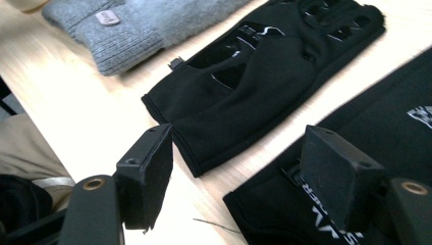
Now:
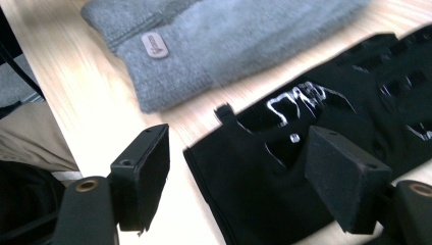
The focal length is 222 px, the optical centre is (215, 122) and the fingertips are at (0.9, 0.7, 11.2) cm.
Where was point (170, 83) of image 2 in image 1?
[122, 41]
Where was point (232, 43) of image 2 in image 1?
[174, 2]
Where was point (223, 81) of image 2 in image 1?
[172, 37]
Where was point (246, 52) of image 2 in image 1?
[187, 7]
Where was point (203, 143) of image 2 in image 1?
[157, 86]
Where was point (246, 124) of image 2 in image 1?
[194, 65]
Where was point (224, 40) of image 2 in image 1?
[167, 1]
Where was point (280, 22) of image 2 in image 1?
out of view
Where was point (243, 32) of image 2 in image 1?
out of view
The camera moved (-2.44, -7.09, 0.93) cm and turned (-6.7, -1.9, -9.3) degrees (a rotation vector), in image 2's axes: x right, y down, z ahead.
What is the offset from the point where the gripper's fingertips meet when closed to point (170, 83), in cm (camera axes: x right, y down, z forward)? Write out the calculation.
In image 1: (122, 41)
Lens distortion: small
Corrected for the turn = (122, 41) rotated by (6.7, 1.9, 9.3) degrees = (143, -3)
Parallax in y = -3 − 83 = -86 px
Pixels from centre = -3 − 122 = -125 px
Depth = (focal length × move down − pixels from centre × move ahead) ÷ parallax = (222 × (-7.09) − (-125) × 0.93) ÷ (-86) = (-1573.98 − (-116.25)) ÷ (-86) = -1457.73 ÷ (-86) = 17.0 cm
Right of the camera = (x − centre x) × depth ÷ focal length = (170 − 215) × 17.0 ÷ 222 = -3.4 cm
Down from the camera = (y − centre y) × depth ÷ focal length = (83 − 122) × 17.0 ÷ 222 = -3.0 cm
Offset = (right, down, depth) − fingertips = (-3.4, -3.0, 17.0) − (0.9, 0.7, 11.2) = (-4.3, -3.7, 5.8) cm
Between the fingers? no
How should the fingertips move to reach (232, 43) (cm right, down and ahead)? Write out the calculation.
In image 1: (174, 2)
Lens distortion: small
Corrected for the turn = (174, 2) rotated by (6.7, 1.9, 9.3) degrees = (202, -38)
Parallax in y = -38 − 43 = -81 px
Pixels from centre = -38 − 122 = -160 px
Depth = (focal length × move down − pixels from centre × move ahead) ÷ parallax = (222 × (-7.09) − (-160) × 0.93) ÷ (-81) = (-1573.98 − (-148.8)) ÷ (-81) = -1425.18 ÷ (-81) = 17.6 cm
Right of the camera = (x − centre x) × depth ÷ focal length = (232 − 215) × 17.6 ÷ 222 = 1.3 cm
Down from the camera = (y − centre y) × depth ÷ focal length = (43 − 122) × 17.6 ÷ 222 = -6.3 cm
Offset = (right, down, depth) − fingertips = (1.3, -6.3, 17.6) − (0.9, 0.7, 11.2) = (0.4, -7.0, 6.4) cm
Between the fingers? no
